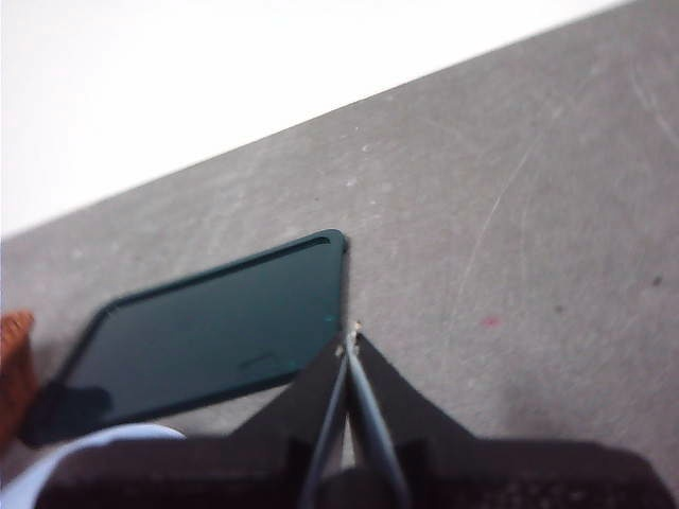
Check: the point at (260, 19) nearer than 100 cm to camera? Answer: Yep
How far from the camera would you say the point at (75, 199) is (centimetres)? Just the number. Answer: 85.6
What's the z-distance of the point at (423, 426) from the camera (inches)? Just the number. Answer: 3.2
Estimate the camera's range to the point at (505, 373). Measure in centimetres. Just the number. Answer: 25.6
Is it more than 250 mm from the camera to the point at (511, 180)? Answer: Yep
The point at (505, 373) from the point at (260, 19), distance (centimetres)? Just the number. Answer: 62.4
